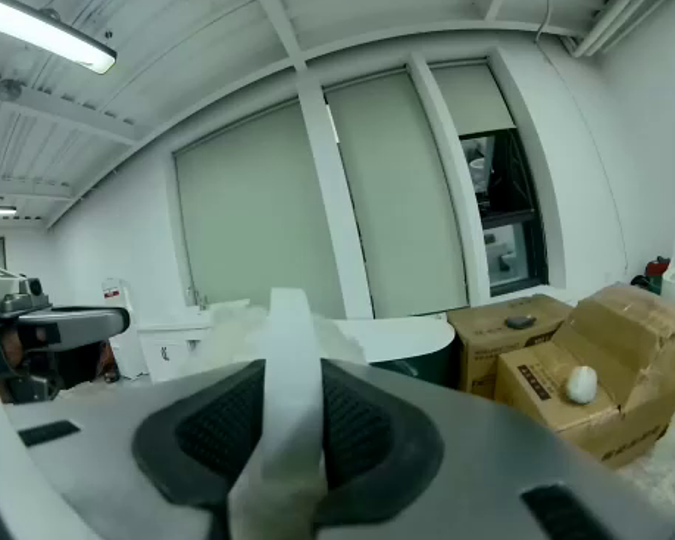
Seen from the camera, point column 159, row 215 lies at a depth of 1.68m.
The camera sees point column 130, row 247 at a depth of 1.78m.
Point column 200, row 224 is farther from the camera than point column 249, row 100 by 0.35m.
